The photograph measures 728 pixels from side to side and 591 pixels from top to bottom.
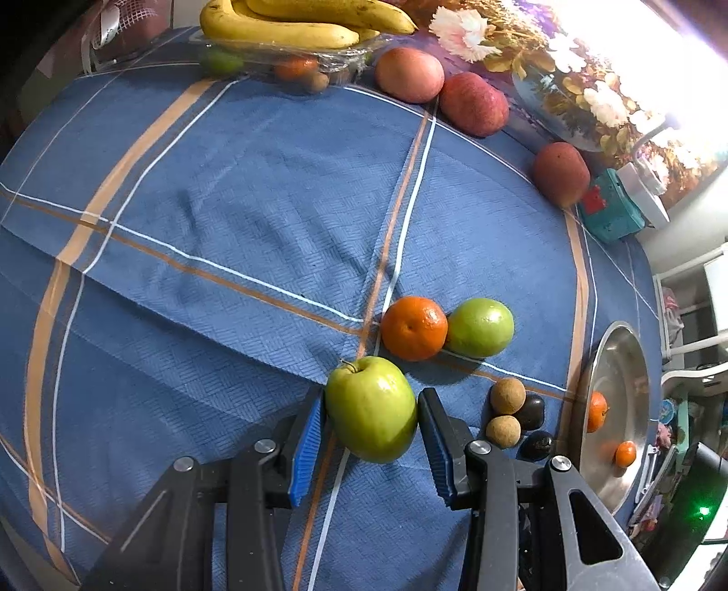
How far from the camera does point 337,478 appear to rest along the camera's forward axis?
0.454ft

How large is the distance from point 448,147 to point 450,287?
14.6 centimetres

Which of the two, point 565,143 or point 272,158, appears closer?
point 272,158

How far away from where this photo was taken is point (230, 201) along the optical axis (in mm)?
152

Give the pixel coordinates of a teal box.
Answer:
[610, 209]

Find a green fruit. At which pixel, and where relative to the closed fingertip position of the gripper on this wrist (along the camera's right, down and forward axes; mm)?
[481,328], offset (64, -30, 18)

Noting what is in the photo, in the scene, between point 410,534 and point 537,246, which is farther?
point 537,246

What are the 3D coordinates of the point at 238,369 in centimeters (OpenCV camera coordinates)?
(-6.9, 2.6, 13.5)

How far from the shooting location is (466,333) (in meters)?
0.15

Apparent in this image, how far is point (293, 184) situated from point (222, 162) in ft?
0.19

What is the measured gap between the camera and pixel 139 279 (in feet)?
0.41

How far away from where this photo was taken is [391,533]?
138 mm

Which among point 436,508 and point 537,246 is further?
point 537,246

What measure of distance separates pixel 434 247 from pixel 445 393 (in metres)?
0.10

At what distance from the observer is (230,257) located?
0.15 m

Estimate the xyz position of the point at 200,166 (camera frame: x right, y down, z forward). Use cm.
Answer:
(-11.9, -10.9, 15.0)

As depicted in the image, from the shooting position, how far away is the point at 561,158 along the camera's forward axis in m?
0.21

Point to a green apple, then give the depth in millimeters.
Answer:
[371,409], 102 millimeters

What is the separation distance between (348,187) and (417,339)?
0.12 meters

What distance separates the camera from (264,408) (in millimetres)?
136
